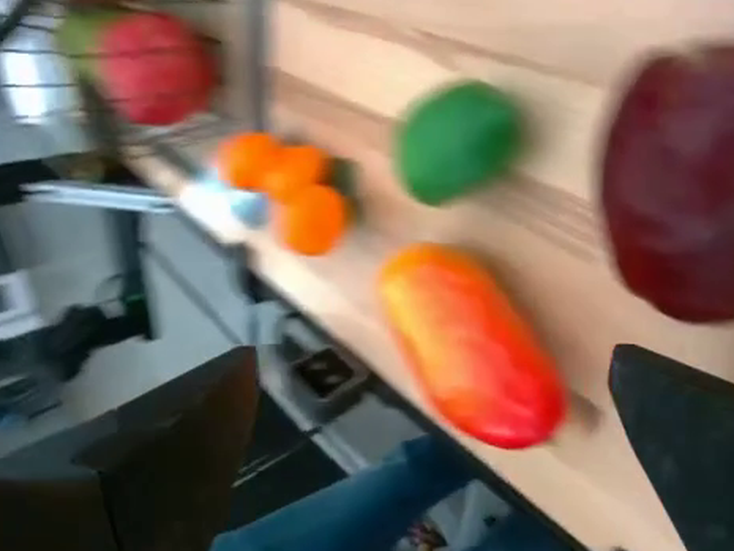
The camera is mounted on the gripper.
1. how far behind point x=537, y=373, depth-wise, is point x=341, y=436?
193.3 centimeters
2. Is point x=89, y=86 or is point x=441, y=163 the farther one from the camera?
point x=89, y=86
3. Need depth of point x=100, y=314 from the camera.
72.0 centimeters
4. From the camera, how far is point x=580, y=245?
22.2 centimeters
